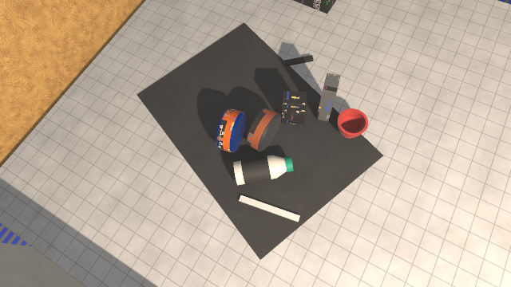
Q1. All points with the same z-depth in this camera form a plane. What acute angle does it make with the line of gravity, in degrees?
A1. 67

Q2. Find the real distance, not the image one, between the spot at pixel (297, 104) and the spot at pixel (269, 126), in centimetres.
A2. 6.9

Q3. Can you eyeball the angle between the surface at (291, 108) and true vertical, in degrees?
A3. 2

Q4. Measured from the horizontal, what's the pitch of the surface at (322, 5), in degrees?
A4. 90

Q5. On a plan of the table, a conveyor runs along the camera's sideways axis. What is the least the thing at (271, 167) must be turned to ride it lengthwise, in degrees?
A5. 9

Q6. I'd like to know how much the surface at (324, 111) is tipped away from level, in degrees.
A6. 90

